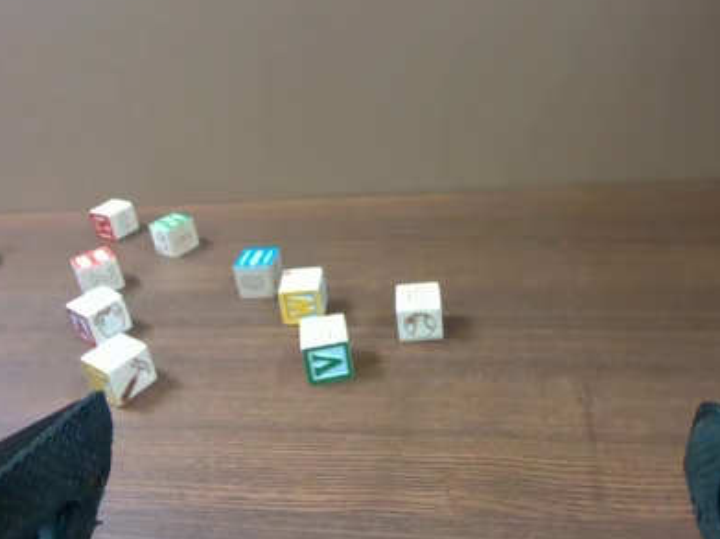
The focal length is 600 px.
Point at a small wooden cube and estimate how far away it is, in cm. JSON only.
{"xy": [116, 363], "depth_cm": 36.8}
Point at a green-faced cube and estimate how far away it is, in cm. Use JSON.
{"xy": [325, 348], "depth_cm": 36.9}
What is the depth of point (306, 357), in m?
0.369
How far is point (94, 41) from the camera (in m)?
0.591
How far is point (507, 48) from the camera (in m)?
0.560
